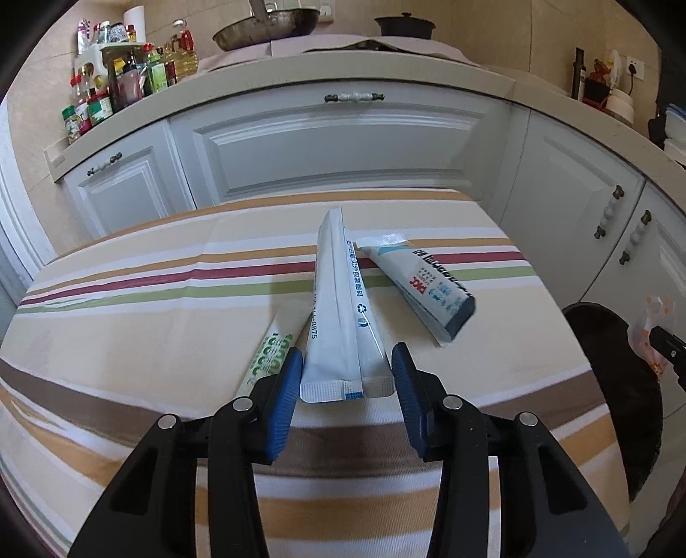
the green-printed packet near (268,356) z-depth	13.6 centimetres
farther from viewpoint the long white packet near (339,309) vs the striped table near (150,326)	the striped table
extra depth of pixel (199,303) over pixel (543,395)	5.8 centimetres
